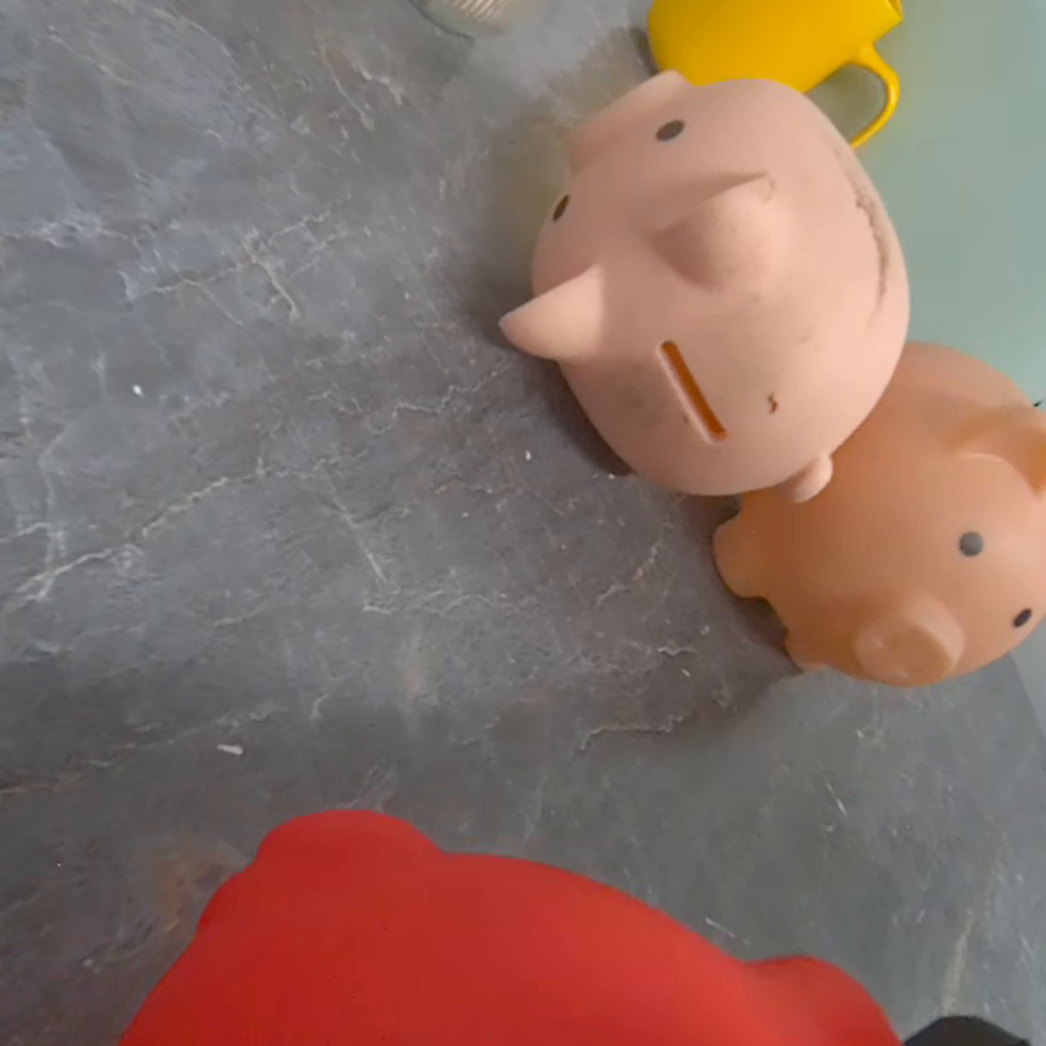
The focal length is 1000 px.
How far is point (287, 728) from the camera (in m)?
0.205
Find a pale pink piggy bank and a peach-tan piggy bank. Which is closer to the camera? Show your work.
Pale pink piggy bank: at (719, 266), depth ≈ 26.1 cm
Peach-tan piggy bank: at (939, 552), depth ≈ 31.4 cm
Compare the depths: 26.1 < 31.4
Closer to the camera: pale pink piggy bank
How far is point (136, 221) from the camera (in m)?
0.222
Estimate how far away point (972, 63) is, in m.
0.476
